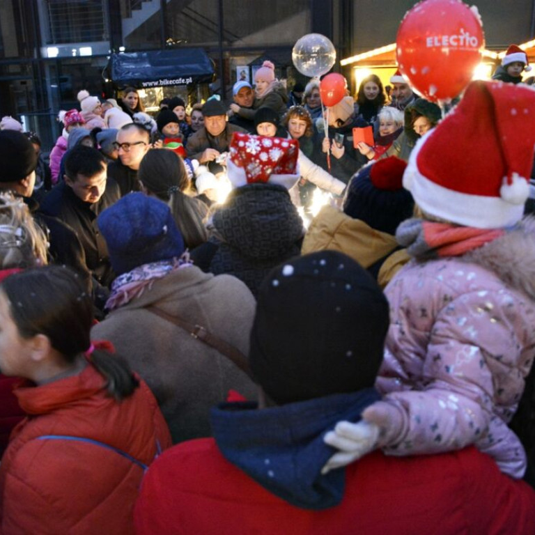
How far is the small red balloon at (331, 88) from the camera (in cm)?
614.5
